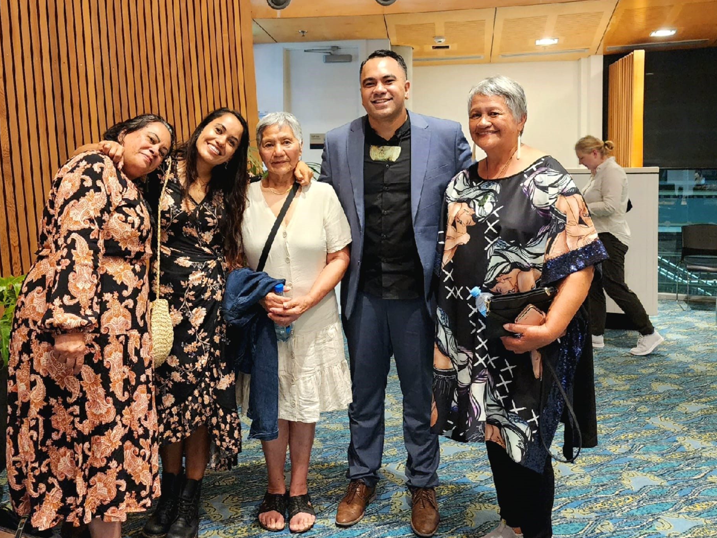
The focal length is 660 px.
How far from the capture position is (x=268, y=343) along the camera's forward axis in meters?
2.60

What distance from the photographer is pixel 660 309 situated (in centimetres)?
747

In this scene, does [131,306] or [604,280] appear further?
[604,280]

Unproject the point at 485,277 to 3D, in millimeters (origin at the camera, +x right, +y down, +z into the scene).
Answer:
(406, 28, 2125)

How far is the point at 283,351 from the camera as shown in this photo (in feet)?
8.69

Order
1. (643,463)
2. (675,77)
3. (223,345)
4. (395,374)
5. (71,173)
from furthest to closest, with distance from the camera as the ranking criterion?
(675,77) → (395,374) → (643,463) → (223,345) → (71,173)

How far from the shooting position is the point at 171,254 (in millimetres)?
2437

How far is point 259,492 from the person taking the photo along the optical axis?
3045 millimetres

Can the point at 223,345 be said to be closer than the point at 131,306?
No

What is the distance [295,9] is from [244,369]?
5318 mm

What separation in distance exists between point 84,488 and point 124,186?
0.97 m

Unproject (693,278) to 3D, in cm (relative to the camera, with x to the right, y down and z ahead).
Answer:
(428, 13, 850)

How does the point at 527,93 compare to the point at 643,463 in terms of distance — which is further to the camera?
the point at 527,93

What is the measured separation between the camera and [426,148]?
8.59 feet

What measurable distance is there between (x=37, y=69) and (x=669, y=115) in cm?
790

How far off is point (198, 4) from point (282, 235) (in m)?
3.05

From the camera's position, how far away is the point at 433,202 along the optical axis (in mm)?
2593

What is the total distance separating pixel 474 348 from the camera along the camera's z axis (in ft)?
7.16

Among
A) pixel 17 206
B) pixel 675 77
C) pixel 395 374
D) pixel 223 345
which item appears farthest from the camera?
pixel 675 77

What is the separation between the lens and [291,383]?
2648mm

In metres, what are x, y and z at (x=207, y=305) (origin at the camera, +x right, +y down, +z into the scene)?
(-0.56, 0.14, 2.46)

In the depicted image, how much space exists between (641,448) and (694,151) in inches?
262

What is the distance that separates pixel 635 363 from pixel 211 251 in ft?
13.1
